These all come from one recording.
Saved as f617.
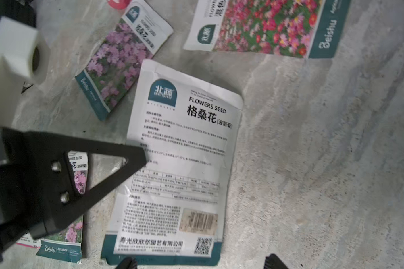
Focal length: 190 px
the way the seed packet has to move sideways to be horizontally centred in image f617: right.
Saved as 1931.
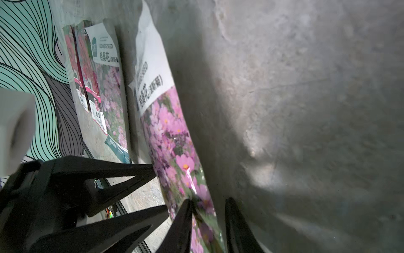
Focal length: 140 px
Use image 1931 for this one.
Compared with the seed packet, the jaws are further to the right in the image.
